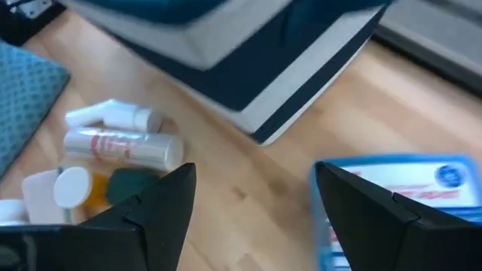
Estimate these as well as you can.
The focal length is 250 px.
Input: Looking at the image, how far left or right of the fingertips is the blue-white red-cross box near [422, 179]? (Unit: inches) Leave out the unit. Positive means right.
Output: 6.4
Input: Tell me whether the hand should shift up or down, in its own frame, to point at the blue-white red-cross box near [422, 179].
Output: down
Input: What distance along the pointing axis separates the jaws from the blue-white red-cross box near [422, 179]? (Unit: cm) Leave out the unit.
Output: 10.7
